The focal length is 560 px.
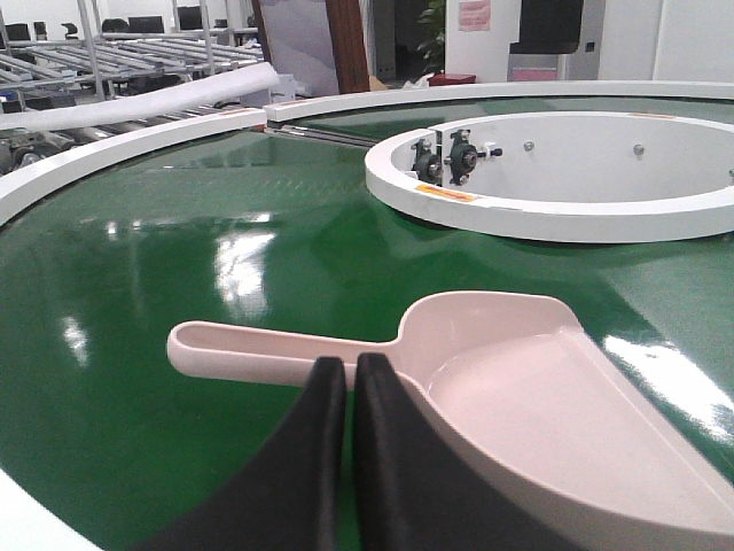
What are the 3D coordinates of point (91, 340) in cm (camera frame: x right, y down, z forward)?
(-21.9, 7.6, 48.2)

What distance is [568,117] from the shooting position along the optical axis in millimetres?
1118

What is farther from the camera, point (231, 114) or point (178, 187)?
point (231, 114)

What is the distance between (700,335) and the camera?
433mm

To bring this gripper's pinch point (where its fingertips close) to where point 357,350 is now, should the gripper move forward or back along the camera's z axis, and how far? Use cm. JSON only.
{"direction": "forward", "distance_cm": 18.4}

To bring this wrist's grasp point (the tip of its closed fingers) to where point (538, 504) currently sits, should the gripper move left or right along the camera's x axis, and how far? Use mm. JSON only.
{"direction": "right", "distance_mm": 78}

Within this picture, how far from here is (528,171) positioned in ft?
3.732

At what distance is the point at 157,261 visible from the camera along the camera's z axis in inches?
24.85

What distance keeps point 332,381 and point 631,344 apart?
0.390 m

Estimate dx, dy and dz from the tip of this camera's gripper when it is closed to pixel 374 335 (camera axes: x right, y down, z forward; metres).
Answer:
(0.018, 0.039, 0.341)

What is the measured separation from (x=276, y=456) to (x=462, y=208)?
0.583m

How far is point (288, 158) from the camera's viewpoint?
1.044m

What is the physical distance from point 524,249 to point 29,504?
0.484 meters

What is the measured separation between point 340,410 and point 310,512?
0.027 metres

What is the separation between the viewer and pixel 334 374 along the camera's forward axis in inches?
4.08

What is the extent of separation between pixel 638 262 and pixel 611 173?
59.3cm

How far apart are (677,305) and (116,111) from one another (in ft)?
5.210

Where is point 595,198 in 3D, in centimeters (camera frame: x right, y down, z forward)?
(47.0, -10.1, 109.8)

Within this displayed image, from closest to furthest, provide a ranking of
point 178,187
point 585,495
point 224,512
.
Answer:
point 224,512 → point 585,495 → point 178,187

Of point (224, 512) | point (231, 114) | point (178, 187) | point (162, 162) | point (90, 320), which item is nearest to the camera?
point (224, 512)

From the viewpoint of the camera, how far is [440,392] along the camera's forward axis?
1.248 ft

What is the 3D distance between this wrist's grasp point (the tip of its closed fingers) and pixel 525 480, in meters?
0.155

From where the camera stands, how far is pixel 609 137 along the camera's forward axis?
3.565 ft

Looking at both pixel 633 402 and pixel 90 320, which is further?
pixel 90 320

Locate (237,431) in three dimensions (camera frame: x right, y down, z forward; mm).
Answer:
(-73, 116, 366)

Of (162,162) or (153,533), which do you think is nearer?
(153,533)

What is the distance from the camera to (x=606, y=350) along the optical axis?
0.420 metres
